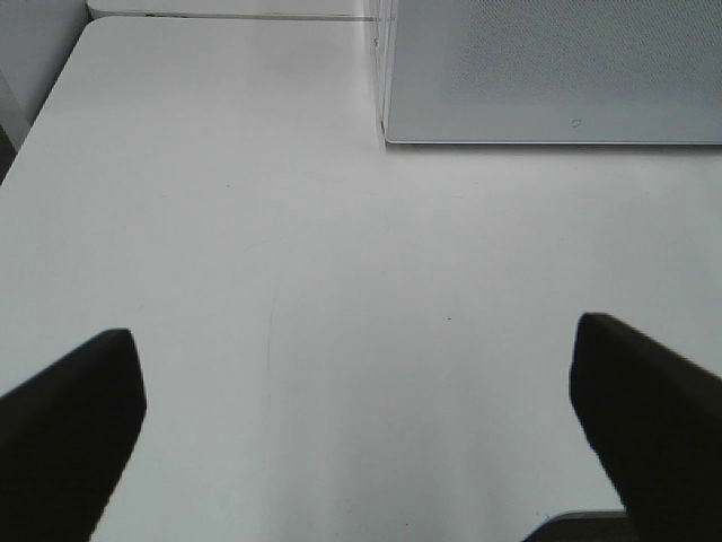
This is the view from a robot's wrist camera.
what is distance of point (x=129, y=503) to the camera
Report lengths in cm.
The depth is 33.7 centimetres.
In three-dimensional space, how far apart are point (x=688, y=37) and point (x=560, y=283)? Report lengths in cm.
Roughly 24.0 centimetres.
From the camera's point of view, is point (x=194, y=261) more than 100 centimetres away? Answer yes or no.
No.
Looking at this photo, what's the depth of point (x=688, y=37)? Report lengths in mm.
About 478 millimetres from the camera.
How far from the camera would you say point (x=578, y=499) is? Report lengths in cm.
About 34.5 centimetres.
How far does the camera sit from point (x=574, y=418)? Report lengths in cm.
Looks like 37.9 centimetres.
